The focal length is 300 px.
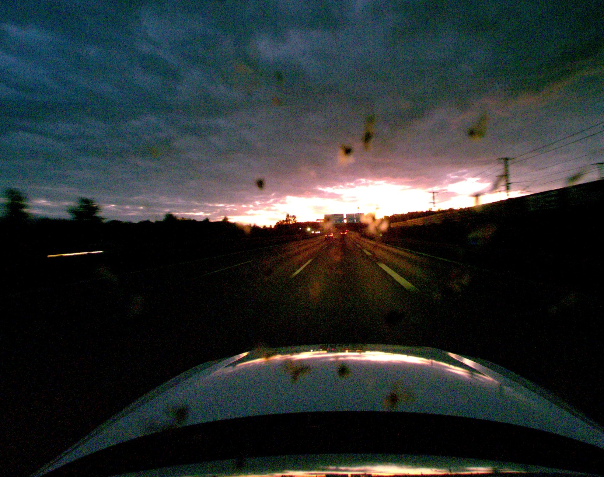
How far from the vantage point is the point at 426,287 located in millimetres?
7652

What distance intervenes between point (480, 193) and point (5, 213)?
5295cm

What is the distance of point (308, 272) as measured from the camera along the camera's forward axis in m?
11.4

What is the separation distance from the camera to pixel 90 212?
49.3m

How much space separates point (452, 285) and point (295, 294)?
14.1 feet

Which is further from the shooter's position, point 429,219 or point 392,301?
point 429,219

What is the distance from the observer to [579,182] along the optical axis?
75.9ft

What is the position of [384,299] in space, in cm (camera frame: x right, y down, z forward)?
(185, 136, 643)

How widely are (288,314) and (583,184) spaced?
30946 mm

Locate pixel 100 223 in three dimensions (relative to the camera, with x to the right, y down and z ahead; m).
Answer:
(-30.16, -2.24, 49.11)

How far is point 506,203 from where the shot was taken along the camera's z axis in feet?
115

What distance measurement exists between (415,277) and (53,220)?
173 ft

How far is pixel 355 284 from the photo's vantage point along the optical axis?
8460 mm

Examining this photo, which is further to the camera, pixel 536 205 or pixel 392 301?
pixel 536 205

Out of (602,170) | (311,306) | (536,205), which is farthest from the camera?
(602,170)

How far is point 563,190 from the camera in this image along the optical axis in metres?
25.2

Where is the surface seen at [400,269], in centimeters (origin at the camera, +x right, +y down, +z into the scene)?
(400, 124, 1154)

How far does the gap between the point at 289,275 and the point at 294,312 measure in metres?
5.10

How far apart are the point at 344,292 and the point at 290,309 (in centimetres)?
189

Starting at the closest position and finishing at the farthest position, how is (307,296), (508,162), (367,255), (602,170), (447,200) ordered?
(307,296) < (447,200) < (367,255) < (508,162) < (602,170)

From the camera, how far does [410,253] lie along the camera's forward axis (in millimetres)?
19186

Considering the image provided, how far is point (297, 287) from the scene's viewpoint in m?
8.38

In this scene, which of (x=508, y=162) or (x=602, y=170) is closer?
(x=508, y=162)
